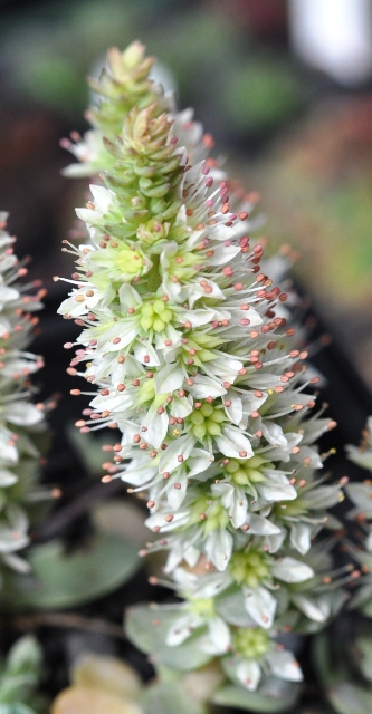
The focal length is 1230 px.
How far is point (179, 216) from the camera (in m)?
0.12
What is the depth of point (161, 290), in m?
0.12
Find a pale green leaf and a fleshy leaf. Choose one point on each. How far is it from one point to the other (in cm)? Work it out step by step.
Pale green leaf: at (74, 573), depth ~ 17.3 cm
Fleshy leaf: at (259, 697), depth ~ 15.0 cm
Offset in the image plane ~ 2.7 cm
Depth offset = 17.3 - 15.0 = 2.3 cm
Total distance = sqrt(offset in the image plane**2 + depth offset**2) = sqrt(2.7**2 + 2.3**2) = 3.5 cm
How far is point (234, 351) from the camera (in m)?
0.13
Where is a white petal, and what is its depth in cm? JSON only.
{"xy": [260, 606], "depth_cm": 13.9}
